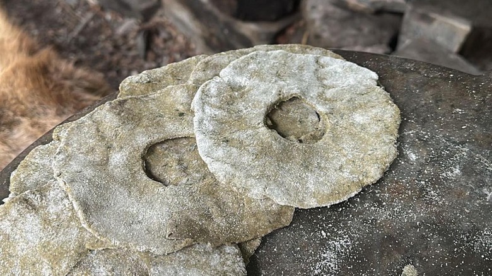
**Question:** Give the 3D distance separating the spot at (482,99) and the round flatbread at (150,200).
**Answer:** 30.9 cm

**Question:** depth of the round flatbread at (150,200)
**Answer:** 57.1 cm

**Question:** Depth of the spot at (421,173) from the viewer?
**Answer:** 61.2 cm

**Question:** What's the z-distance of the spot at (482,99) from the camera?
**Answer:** 66.8 cm

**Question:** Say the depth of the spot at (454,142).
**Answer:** 63.1 cm

